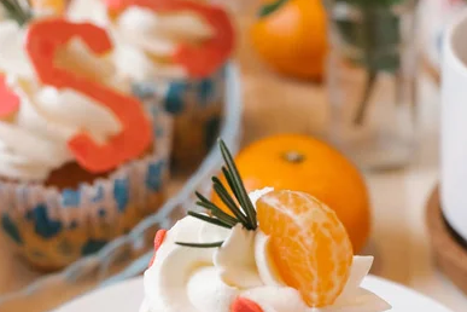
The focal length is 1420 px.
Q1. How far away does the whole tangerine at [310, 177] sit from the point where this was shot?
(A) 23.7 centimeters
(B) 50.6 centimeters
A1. (B)

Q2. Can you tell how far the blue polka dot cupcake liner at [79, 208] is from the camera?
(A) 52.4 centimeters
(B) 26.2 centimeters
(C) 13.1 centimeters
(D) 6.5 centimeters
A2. (A)

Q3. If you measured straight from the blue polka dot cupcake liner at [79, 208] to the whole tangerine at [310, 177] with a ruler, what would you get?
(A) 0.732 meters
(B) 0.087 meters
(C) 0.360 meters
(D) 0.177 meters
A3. (B)

